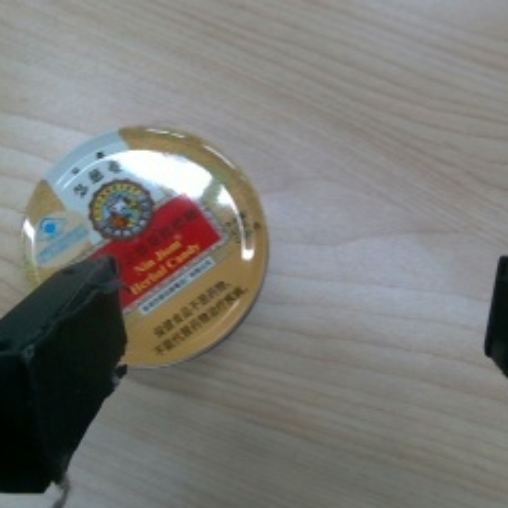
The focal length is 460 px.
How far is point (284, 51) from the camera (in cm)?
16.6
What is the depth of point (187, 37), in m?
0.164
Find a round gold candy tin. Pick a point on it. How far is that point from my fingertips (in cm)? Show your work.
Where the fingertips would meet: at (304, 280), depth ≈ 11.2 cm
Round gold candy tin: at (142, 200), depth ≈ 13.0 cm
Forward = object depth - fingertip depth = 13.0 - 11.2 = 1.8 cm
Right of the fingertips ≈ -4.4 cm
Down from the fingertips ≈ -2.2 cm
Straight-line distance = √(forward² + right² + down²) = √(1.8² + (-4.4)² + (-2.2)²) = 5.2 cm
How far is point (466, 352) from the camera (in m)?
0.157
